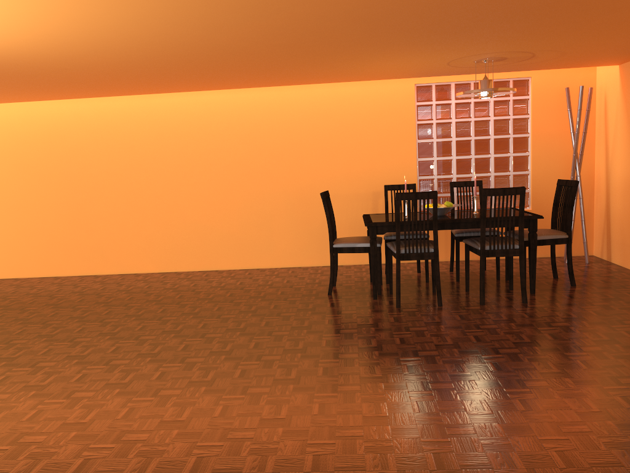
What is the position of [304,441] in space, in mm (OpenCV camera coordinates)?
(-38, 768, 2042)

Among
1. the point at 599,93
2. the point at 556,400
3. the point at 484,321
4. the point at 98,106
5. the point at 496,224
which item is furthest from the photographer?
the point at 98,106

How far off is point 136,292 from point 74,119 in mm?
1982

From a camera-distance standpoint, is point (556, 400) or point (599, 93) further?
point (599, 93)

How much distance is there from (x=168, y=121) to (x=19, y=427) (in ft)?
11.9

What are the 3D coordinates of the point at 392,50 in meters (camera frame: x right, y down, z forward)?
(0.50, -1.19, 3.48)

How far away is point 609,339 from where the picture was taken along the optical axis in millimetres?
2955

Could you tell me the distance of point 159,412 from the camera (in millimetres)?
2355

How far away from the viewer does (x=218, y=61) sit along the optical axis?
11.6 ft

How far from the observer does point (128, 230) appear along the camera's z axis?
5.53m

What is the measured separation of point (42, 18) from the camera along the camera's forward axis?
238cm

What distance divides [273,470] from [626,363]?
1.81 m

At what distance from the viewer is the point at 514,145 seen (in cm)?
521

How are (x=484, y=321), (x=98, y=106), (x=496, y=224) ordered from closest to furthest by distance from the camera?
(x=484, y=321)
(x=496, y=224)
(x=98, y=106)

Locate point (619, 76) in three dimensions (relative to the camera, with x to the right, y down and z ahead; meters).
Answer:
(2.59, -1.36, 4.64)

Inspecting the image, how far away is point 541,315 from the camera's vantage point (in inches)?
136

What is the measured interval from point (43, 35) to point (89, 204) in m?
3.08

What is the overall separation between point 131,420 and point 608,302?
10.1 feet

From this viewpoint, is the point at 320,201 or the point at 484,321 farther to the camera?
the point at 320,201

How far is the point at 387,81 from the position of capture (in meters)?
5.18

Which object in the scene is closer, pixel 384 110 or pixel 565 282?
pixel 565 282

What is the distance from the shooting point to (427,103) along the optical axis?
17.1 ft

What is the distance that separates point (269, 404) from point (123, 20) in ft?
6.03
